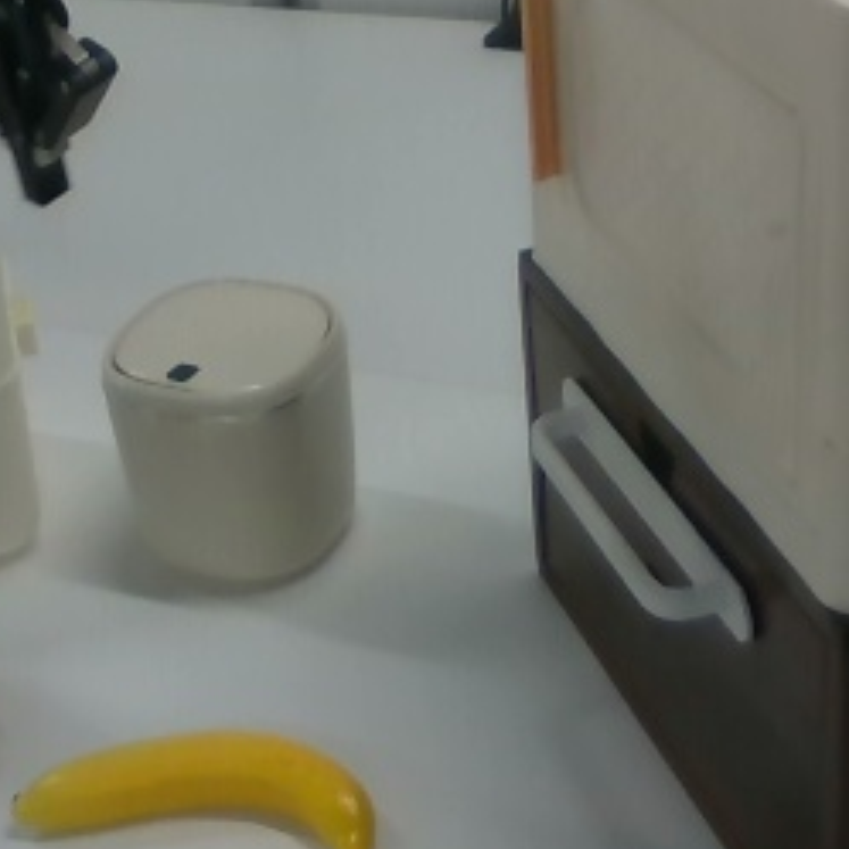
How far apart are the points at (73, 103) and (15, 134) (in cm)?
6.0
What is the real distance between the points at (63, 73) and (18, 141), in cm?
5.9
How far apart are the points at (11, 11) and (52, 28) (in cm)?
2.0
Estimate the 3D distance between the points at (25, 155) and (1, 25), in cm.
7.5
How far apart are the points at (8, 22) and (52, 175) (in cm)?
9.1
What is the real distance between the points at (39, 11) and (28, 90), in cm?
5.2
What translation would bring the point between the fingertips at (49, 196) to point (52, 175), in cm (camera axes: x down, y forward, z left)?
-0.7, -2.2, -0.4
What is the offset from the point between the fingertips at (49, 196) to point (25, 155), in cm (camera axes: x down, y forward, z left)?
-1.6, -3.0, 0.9
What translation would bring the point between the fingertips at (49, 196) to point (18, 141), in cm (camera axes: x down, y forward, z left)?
-2.1, -3.6, 1.2
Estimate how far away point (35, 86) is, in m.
0.967
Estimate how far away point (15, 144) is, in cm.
99.4
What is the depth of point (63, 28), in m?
0.930
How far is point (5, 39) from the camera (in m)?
0.937
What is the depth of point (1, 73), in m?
0.949
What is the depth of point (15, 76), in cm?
95.2
